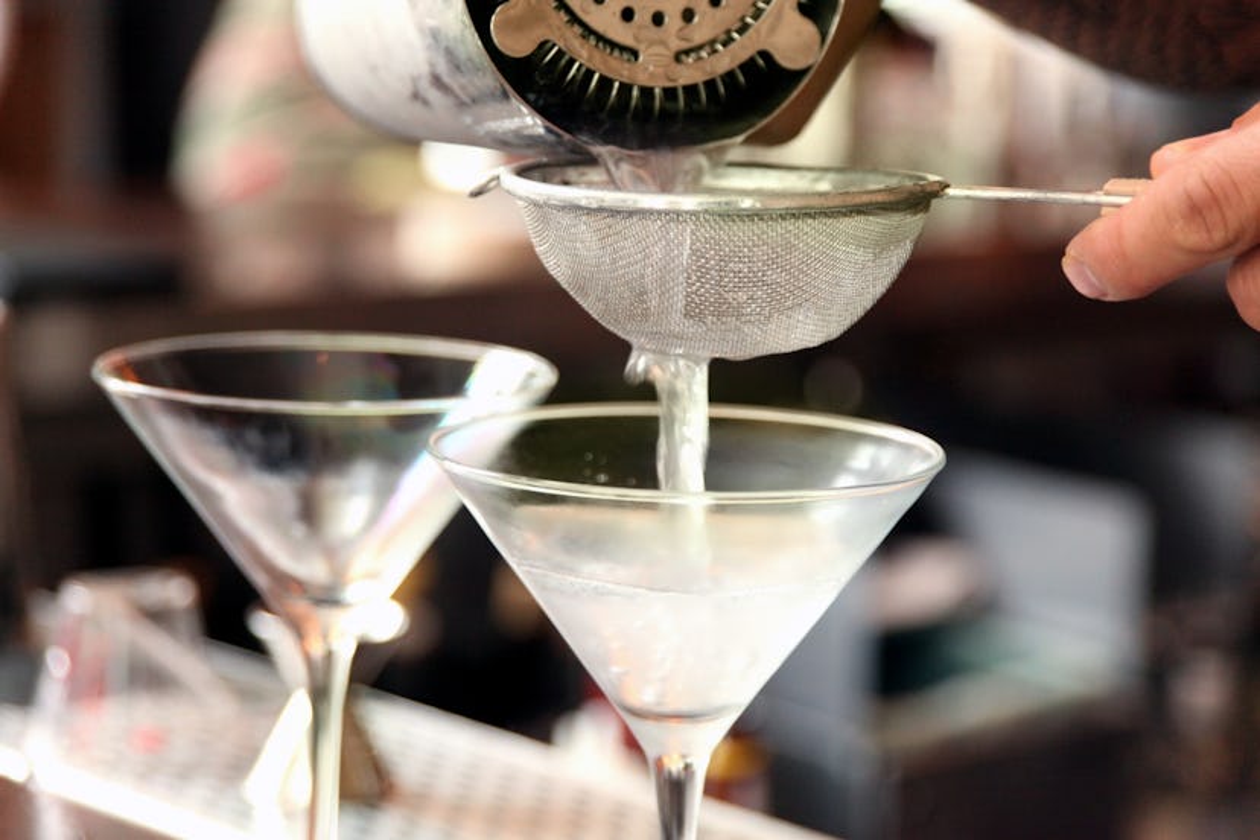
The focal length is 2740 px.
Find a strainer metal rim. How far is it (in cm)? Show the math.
Pixel: (729, 201)
Endpoints: (495, 180), (942, 192)
Apparent size = √((942 − 495)² + (192 − 180)²) = 447 px
Real size ≈ 8.9 cm
Depth = focal length × real size ÷ apparent size = 2740 × 8.9 ÷ 447 = 54.6 cm
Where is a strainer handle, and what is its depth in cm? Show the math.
Pixel: (1056, 197)
Endpoints: (941, 195), (1149, 181)
Apparent size = √((1149 − 941)² + (195 − 181)²) = 208 px
Real size ≈ 4.0 cm
Depth = focal length × real size ÷ apparent size = 2740 × 4.0 ÷ 208 = 52.7 cm
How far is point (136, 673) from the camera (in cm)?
73.3
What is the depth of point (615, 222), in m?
0.546
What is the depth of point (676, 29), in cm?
53.8
